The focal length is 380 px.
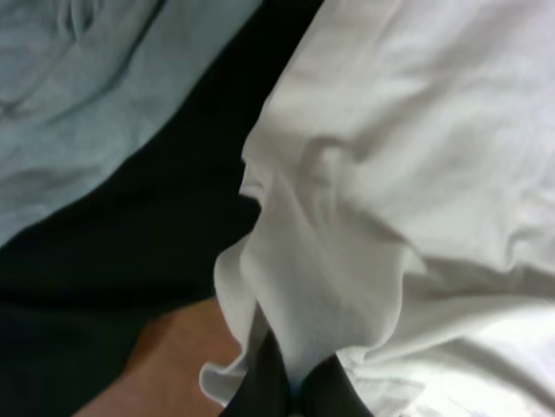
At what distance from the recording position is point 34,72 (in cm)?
18.3

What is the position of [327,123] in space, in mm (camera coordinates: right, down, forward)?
(22, -38, 166)

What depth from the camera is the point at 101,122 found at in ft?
0.599

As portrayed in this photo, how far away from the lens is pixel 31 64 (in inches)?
7.21

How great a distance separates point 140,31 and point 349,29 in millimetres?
95

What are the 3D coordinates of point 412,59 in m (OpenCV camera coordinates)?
(0.059, -0.065, 0.161)

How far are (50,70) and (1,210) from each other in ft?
0.226

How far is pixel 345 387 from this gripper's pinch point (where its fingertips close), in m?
0.034

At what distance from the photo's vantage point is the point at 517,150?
165mm

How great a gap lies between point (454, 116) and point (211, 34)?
11.7cm

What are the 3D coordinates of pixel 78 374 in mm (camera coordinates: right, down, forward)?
(-96, 80, 186)

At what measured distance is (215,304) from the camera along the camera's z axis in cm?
19.4

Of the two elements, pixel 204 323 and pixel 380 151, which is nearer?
pixel 380 151

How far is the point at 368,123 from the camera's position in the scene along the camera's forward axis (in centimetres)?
16.5

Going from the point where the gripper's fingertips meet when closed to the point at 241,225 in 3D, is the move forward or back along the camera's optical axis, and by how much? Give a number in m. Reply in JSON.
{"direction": "forward", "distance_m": 0.084}

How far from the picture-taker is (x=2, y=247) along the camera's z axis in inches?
6.86

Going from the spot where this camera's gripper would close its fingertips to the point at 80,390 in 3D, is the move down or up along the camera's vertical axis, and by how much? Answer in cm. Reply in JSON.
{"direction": "down", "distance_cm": 5.6}

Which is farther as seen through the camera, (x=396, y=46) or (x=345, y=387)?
(x=396, y=46)

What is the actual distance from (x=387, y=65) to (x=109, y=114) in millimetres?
131

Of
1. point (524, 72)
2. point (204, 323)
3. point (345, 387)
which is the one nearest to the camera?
point (345, 387)

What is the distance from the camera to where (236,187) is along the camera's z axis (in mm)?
178

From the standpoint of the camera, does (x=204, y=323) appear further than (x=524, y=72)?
Yes

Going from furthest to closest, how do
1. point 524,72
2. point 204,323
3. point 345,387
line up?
point 204,323
point 524,72
point 345,387

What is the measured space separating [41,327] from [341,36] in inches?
7.38

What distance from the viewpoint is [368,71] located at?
0.162 meters

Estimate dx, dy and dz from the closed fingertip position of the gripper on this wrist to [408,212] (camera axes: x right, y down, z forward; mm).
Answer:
(54, -32, 71)
